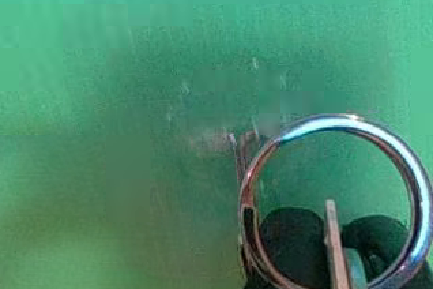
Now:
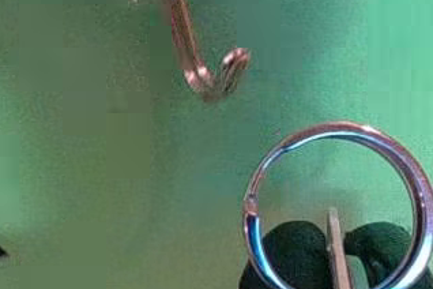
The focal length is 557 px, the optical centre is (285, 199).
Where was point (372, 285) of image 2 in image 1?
on the gripper
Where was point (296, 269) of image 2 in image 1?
on the gripper
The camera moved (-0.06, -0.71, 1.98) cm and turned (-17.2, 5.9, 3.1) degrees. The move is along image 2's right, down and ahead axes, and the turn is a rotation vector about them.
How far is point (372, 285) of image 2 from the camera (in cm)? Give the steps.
In image 1: it moves with the camera, so can't triangulate
Depth ≈ 7.3 cm
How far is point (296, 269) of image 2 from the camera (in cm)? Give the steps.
In image 1: it moves with the camera, so can't triangulate
Depth ≈ 8.1 cm
